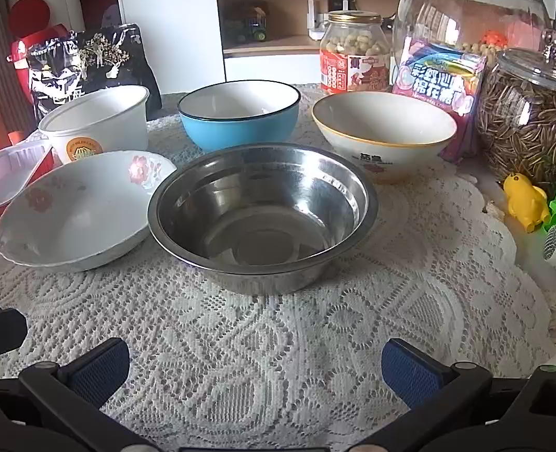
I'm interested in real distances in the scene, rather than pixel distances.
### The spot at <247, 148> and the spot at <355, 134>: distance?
Around 16 cm.

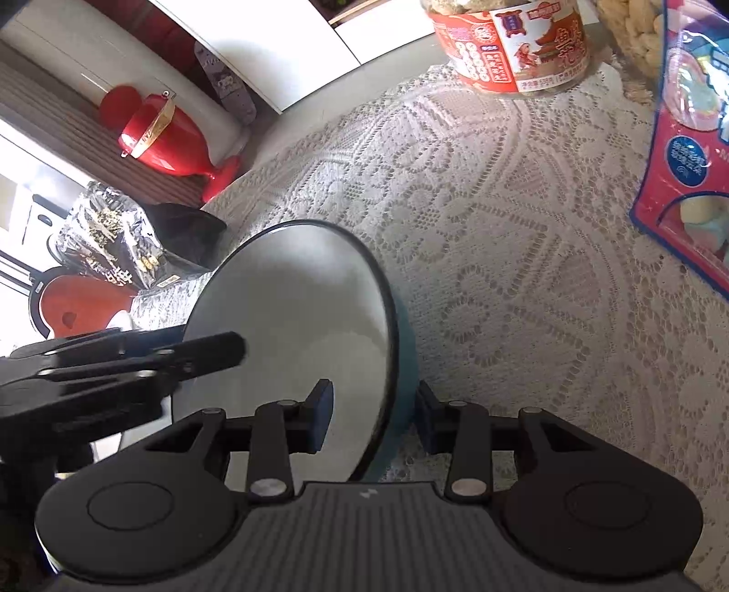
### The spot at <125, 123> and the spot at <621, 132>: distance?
Around 155 cm.

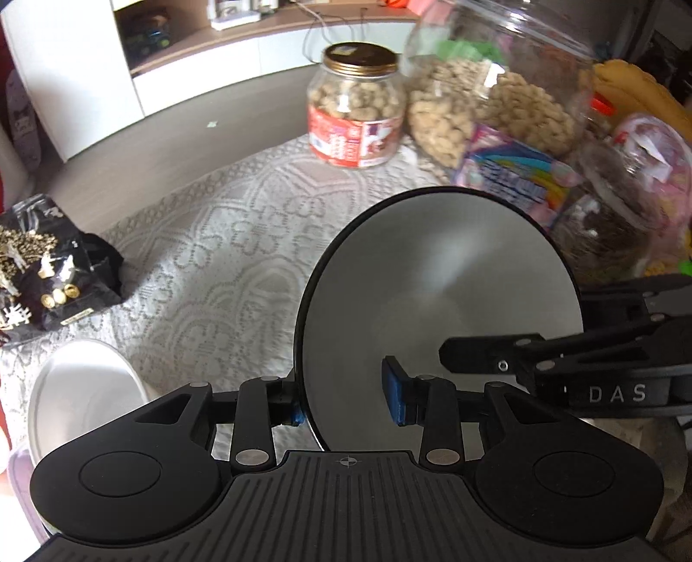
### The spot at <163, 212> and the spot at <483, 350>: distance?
Around 38 cm.

